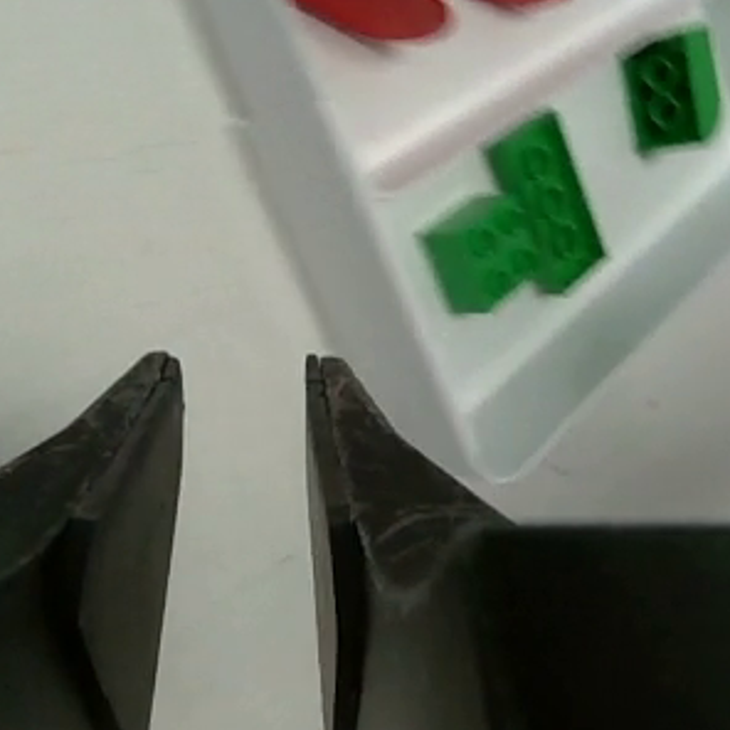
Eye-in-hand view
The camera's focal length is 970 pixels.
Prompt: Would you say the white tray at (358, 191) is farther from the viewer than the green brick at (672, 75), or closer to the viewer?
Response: closer

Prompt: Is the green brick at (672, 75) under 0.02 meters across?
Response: nope

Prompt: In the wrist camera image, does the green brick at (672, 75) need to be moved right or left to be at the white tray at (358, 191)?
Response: left

